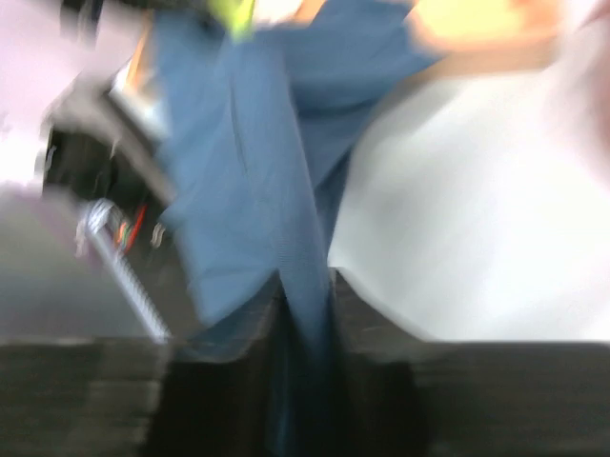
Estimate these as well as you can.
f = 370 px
Input: I need to know if point (x=571, y=283) is closer than 490 mm to the camera.
Output: Yep.
Input: Find out if point (x=109, y=323) is farther than 1000 mm from the camera
Output: Nope.
Input: I'd like the distance from the camera to point (x=369, y=326). (Unit: millimeters) Leave out the unit.
Output: 86
Input: What's the as-the-crow-flies distance from point (x=109, y=323) to point (x=569, y=148)? (Unit: millimeters) Leave out the unit.
Output: 606
Input: What's the distance from my viewpoint to point (x=274, y=147)? (Unit: millimeters) Leave out the unit.
Output: 114
Input: How far is point (x=571, y=283) located from point (x=274, y=147)? (Unit: millimeters) Leave out the unit.
Output: 365
Input: Determine whether point (x=407, y=96) is located at a distance greater than 700 mm from the camera.
Output: Nope.
Input: Is the separation between point (x=520, y=148) and the camera under 200 mm?
Output: Nope.
